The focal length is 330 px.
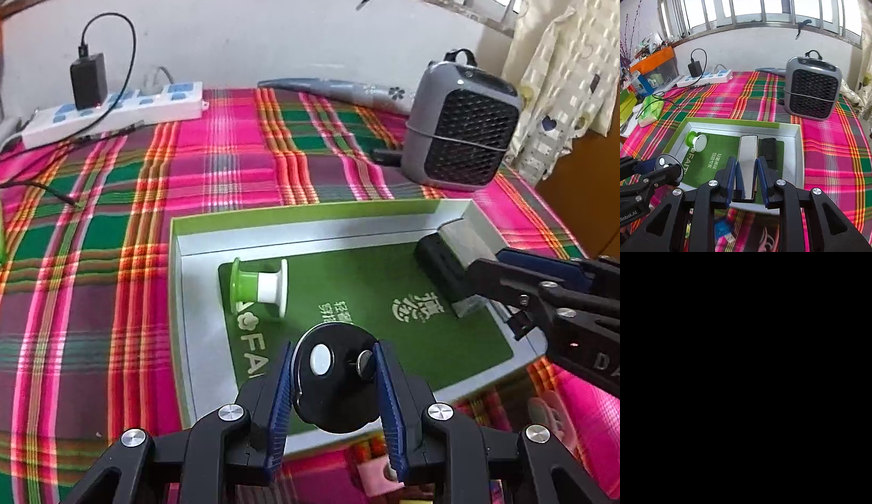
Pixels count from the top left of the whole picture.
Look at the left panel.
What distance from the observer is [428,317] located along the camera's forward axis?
20.7 cm

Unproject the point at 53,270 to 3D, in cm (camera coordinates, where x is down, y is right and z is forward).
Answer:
(1.1, -19.0, 18.7)

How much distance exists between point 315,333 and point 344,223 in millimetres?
137

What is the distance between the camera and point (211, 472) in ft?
0.174

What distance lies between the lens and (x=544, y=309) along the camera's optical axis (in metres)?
0.100

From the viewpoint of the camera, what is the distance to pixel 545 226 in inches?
12.61

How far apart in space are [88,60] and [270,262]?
339 millimetres

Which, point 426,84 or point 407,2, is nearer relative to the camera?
point 426,84

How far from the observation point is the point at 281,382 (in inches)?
3.54

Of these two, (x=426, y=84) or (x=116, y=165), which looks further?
(x=116, y=165)

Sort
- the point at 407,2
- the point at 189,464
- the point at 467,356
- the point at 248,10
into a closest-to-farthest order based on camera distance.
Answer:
1. the point at 189,464
2. the point at 467,356
3. the point at 248,10
4. the point at 407,2

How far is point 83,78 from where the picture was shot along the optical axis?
0.921 ft

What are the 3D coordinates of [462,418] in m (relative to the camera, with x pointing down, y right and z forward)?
(0.041, 0.037, 0.067)

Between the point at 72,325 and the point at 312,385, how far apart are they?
0.542ft

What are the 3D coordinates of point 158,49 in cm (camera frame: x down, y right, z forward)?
(-34.5, -26.0, 43.5)

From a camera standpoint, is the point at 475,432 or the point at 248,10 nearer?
the point at 475,432

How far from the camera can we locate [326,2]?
1.519 ft

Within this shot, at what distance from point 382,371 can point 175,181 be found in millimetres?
245

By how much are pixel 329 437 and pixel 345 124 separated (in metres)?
0.360

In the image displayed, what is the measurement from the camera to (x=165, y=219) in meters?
0.235

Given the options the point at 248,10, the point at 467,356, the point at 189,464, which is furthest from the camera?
the point at 248,10

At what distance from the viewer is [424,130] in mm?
271

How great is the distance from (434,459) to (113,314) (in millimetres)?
191
